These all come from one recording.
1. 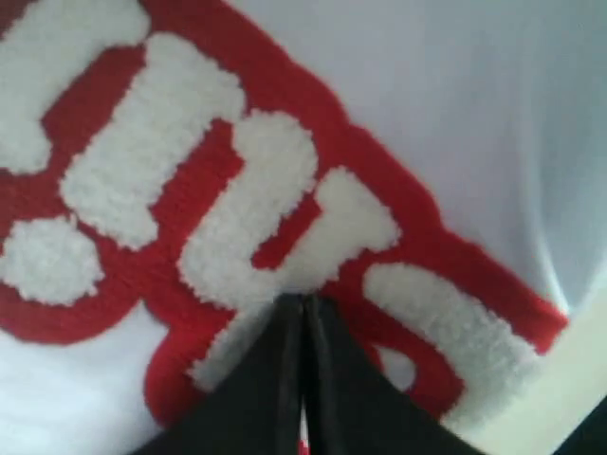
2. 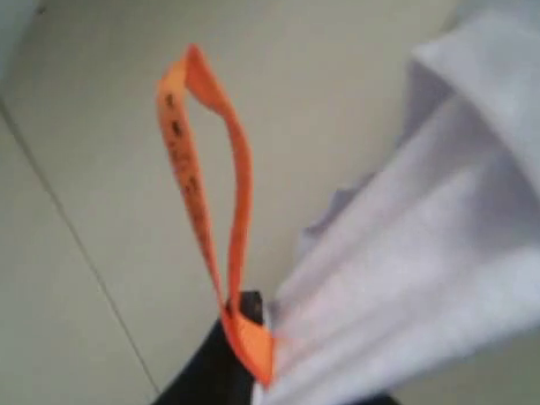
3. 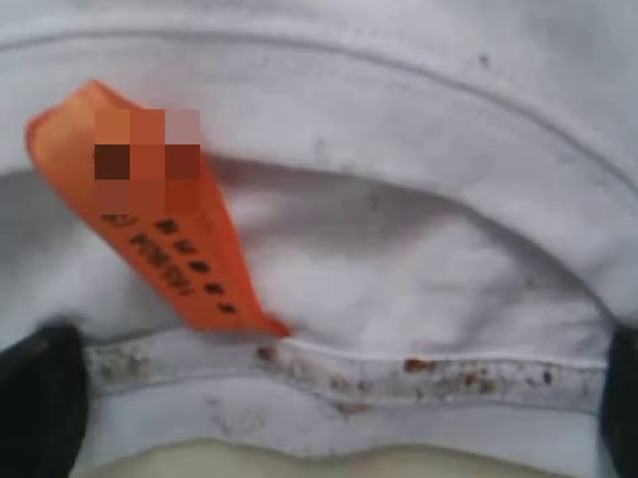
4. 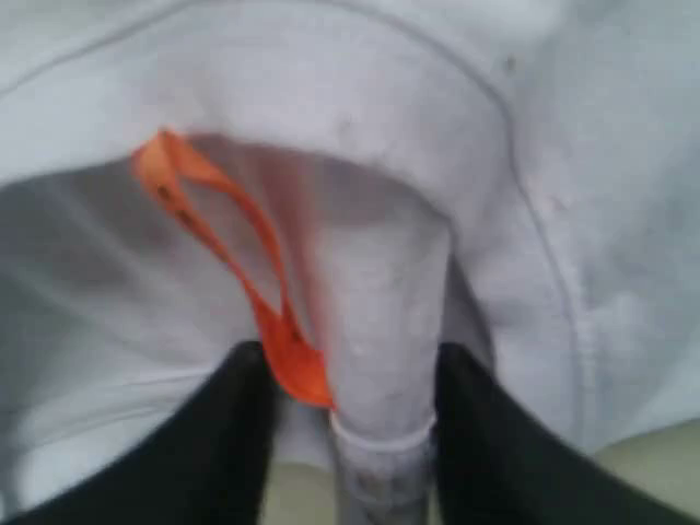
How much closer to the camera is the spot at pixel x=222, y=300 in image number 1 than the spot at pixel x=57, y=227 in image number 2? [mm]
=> 459 mm
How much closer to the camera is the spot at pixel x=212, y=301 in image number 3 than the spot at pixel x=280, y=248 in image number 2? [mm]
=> 292 mm
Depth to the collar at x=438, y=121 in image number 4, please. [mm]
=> 92 mm
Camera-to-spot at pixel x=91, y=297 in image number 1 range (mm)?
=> 96 mm
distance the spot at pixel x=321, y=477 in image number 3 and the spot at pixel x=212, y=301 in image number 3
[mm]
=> 48 mm
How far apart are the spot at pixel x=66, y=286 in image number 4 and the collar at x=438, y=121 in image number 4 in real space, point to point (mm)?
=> 78 mm
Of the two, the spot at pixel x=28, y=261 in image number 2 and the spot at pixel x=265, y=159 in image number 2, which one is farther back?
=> the spot at pixel x=28, y=261 in image number 2
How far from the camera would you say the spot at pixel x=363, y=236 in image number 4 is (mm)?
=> 91 mm
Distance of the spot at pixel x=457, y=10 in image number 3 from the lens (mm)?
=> 97 mm
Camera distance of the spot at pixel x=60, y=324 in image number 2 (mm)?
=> 570 mm
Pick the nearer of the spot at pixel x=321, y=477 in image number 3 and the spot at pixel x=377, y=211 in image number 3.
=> the spot at pixel x=377, y=211 in image number 3
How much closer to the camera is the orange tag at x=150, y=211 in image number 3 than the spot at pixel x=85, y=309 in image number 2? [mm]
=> 446 mm
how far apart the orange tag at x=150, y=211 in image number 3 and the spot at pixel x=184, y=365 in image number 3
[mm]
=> 39 mm
